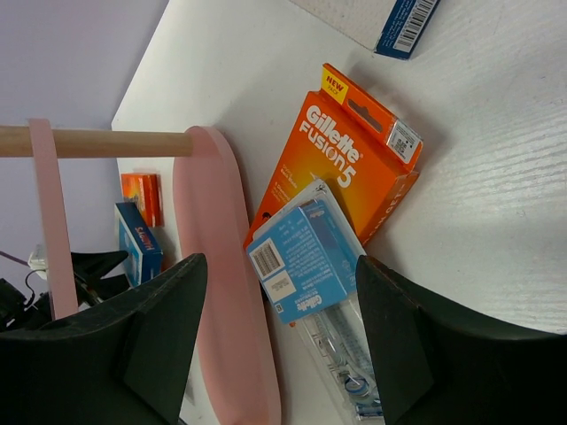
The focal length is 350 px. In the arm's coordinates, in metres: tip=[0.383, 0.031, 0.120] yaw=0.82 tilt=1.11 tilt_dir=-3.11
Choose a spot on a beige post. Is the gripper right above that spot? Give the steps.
Beige post: pixel (73, 143)
Where the gripper would land: (431, 223)
Offset right in the image: about -0.293 m
Offset up in the image: about 0.048 m
Image right, in the arm's axes = (cos(yaw), sin(yaw)) = (cos(0.82), sin(0.82)) = (0.682, 0.731)
Image up, in the arm's axes = (-sin(yaw), cos(yaw)) = (-0.731, 0.682)
Move = offset right * image right + offset up * image up = -0.293 * (0.682, 0.731) + 0.048 * (-0.731, 0.682) = (-0.235, -0.181) m
New position = tip + move = (0.383, 0.031) + (-0.235, -0.181) = (0.148, -0.150) m
Length of the move = sqrt((-0.235)^2 + (-0.181)^2) = 0.297 m
Lined up (within 0.02 m)? 0.297 >= 0.02, so no
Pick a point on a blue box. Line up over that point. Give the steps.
Blue box: pixel (304, 258)
Where the gripper would land: (431, 223)
Offset right in the image: about -0.063 m
Offset up in the image: about -0.031 m
Image right, in the arm's axes = (cos(yaw), sin(yaw)) = (cos(0.82), sin(0.82)) = (0.682, 0.731)
Image up, in the arm's axes = (-sin(yaw), cos(yaw)) = (-0.731, 0.682)
Move = offset right * image right + offset up * image up = -0.063 * (0.682, 0.731) + (-0.031) * (-0.731, 0.682) = (-0.020, -0.067) m
New position = tip + move = (0.383, 0.031) + (-0.020, -0.067) = (0.363, -0.036) m
Length of the move = sqrt((-0.020)^2 + (-0.067)^2) = 0.070 m
Lined up to begin with (within 0.02 m)? 0.070 >= 0.02, so no
